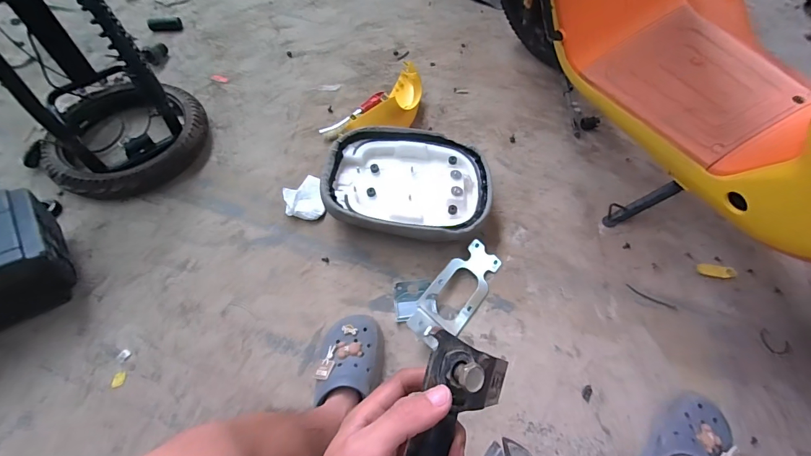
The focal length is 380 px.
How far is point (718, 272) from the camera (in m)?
0.825
